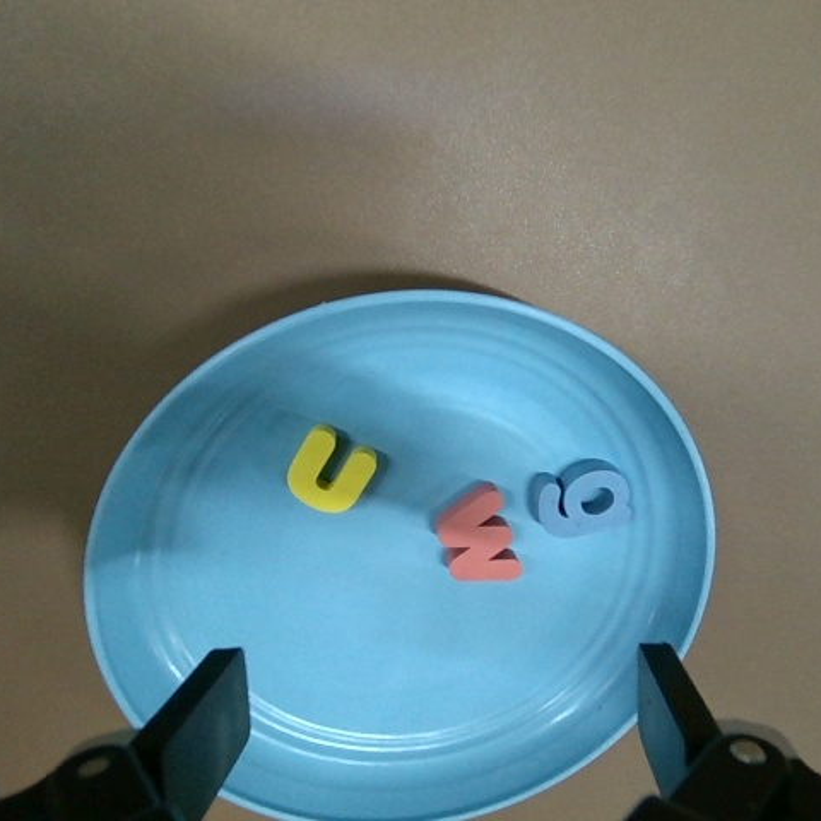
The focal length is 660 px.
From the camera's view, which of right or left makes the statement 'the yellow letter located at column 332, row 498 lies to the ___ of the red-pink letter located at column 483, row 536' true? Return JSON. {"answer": "left"}
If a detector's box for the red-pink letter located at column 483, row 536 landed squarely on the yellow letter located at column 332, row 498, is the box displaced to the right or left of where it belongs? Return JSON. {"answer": "left"}
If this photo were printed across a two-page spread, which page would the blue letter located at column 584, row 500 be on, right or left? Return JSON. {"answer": "right"}
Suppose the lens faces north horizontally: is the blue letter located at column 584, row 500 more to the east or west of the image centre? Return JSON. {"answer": "east"}
